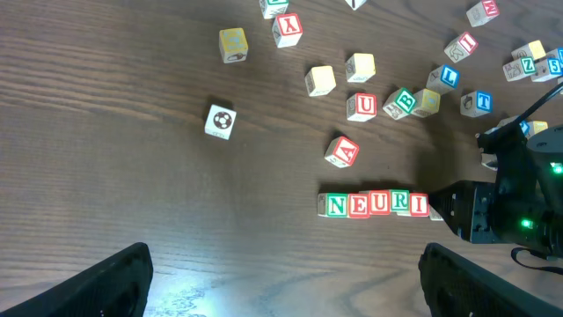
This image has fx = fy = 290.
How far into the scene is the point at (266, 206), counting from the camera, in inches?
14.3 in
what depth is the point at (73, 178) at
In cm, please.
31.6 cm
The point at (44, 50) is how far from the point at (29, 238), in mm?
210 mm
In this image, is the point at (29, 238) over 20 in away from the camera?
No
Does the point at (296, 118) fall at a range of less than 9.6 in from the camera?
No
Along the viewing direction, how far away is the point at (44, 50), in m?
0.326 m
